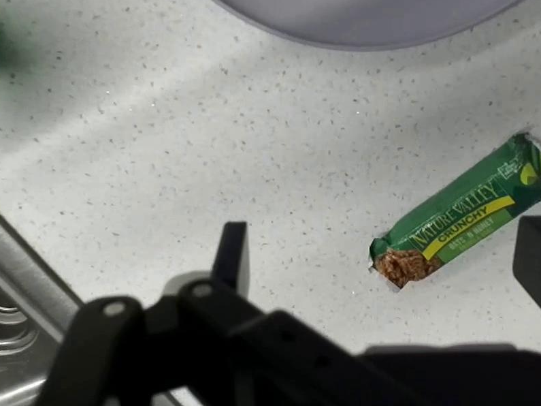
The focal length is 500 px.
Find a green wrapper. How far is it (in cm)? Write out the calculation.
Position in the image: (512, 176)
Opposite edges: (444, 188), (481, 238)
Span in pixels = sqrt((481 - 444)^2 + (238 - 188)^2) = 62 px
Actual span: about 4.0 cm
Distance from the camera = focal length * actual span / span in pixels = 500 * 4.0 / 62 = 32.3 cm
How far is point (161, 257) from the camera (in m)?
0.357
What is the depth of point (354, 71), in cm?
29.3
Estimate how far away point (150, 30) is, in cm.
28.1
